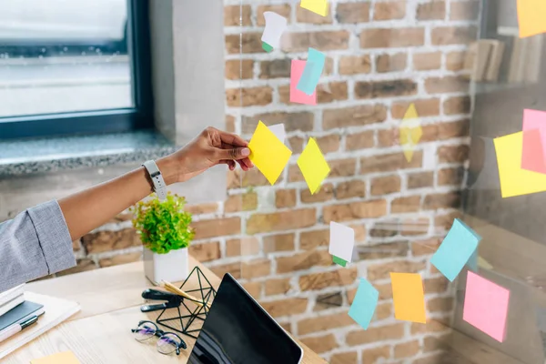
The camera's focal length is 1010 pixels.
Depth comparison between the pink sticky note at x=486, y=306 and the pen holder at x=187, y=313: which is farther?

the pen holder

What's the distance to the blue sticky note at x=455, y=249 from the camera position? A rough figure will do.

~139 centimeters

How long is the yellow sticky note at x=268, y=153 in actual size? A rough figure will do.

~11 centimeters

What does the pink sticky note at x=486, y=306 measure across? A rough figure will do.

~7 centimeters

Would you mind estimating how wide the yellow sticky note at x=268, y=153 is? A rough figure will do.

~7 centimeters

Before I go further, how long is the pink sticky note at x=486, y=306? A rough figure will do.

~10 centimeters

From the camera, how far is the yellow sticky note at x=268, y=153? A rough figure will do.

~184 centimeters

